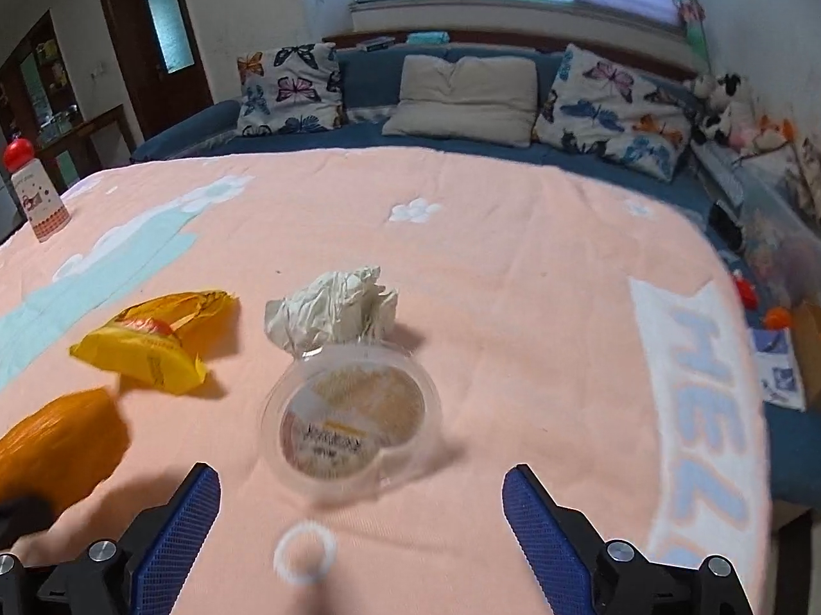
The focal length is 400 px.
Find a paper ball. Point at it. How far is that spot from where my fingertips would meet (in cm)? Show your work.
Where the fingertips would meet: pixel (364, 470), depth ≈ 12.9 cm
Paper ball: pixel (336, 313), depth ≈ 17.6 cm
Forward = object depth - fingertip depth = 17.6 - 12.9 = 4.7 cm
Right of the fingertips ≈ -1.2 cm
Down from the fingertips ≈ -5.8 cm
Distance = √(forward² + right² + down²) = √(4.7² + (-1.2)² + (-5.8)²) = 7.6 cm
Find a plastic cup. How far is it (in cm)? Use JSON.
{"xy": [352, 419], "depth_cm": 14.5}
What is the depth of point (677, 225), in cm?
26.5
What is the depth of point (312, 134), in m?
1.551
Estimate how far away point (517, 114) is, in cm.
122.4
